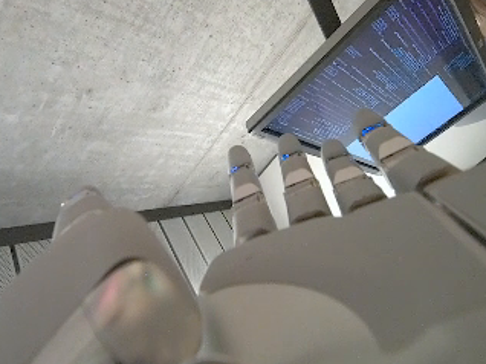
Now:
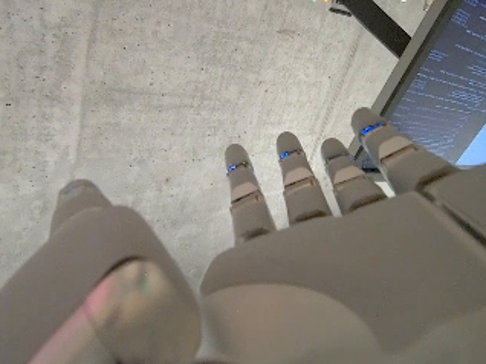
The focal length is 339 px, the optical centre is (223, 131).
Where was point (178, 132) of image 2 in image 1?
[112, 45]
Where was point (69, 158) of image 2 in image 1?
out of view
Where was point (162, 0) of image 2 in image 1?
out of view
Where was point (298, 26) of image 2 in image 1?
out of view
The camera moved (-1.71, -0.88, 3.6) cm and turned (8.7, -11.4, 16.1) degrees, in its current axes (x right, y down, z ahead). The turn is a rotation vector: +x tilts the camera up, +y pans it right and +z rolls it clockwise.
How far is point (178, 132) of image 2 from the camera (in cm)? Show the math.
Same point in image 1: (112, 45)
Lens distortion: small, but non-square pixels can throw off triangulation
Estimated depth ≈ 117.4 cm
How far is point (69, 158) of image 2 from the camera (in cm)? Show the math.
Same point in image 1: out of view, so can't triangulate
Estimated depth ≈ 98.3 cm
